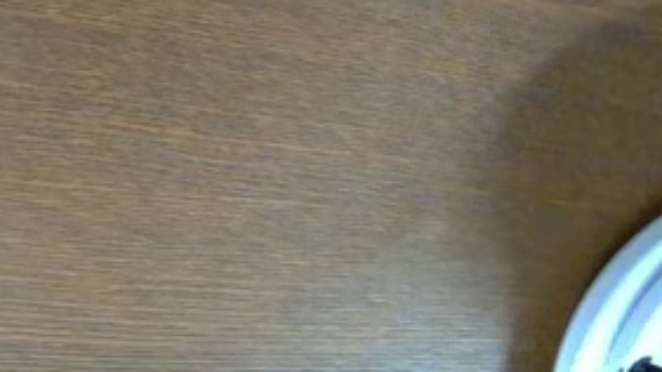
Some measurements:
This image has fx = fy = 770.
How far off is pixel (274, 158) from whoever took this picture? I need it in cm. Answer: 24.7
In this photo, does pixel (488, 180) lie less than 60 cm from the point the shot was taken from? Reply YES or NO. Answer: YES
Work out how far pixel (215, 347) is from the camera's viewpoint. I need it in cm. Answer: 25.6
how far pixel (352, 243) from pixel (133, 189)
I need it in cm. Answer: 7.5
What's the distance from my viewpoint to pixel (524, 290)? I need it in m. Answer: 0.279
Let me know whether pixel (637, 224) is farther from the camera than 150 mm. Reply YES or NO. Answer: YES
